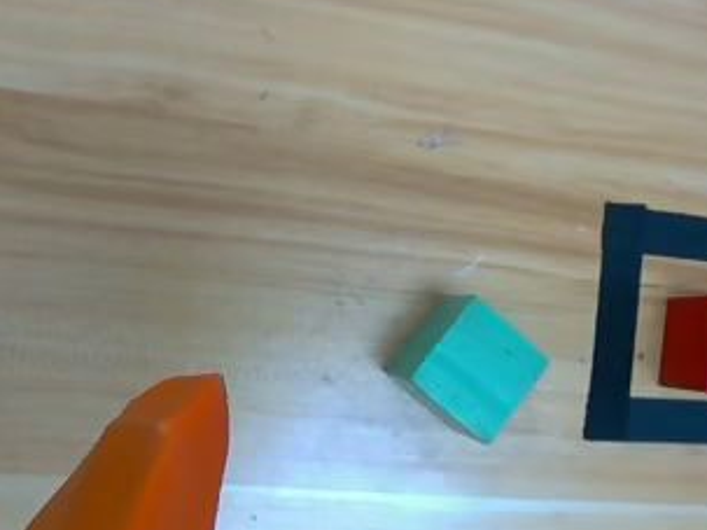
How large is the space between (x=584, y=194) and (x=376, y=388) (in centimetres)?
12.2

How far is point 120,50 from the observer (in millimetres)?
359

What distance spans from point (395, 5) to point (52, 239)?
161mm

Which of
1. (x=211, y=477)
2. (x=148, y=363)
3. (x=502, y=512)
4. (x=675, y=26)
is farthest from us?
(x=675, y=26)

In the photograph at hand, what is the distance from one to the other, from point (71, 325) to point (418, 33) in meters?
0.178

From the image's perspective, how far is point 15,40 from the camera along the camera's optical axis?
1.155 ft

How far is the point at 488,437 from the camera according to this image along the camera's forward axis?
13.22 inches

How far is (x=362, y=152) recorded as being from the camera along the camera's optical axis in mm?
374

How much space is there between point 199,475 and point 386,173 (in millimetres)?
264

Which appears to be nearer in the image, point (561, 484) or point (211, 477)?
point (211, 477)

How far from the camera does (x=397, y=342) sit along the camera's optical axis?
0.373 metres

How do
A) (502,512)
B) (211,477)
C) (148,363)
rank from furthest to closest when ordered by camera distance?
(502,512) → (148,363) → (211,477)

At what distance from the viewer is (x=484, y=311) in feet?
1.110

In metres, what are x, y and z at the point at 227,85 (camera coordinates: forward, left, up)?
(0.365, 0.047, 0.068)

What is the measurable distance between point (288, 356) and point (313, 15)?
0.440ft

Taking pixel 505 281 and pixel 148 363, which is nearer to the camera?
pixel 148 363

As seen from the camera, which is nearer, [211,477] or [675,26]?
[211,477]

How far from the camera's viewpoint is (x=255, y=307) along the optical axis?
1.191 ft

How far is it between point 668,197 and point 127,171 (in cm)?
22.7

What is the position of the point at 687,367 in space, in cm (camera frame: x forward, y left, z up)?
(37.1, -14.0, -4.3)

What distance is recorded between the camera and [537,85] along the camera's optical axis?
389mm

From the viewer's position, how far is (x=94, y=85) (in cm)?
35.6

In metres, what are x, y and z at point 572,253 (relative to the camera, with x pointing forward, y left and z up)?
(0.389, -0.094, 0.005)
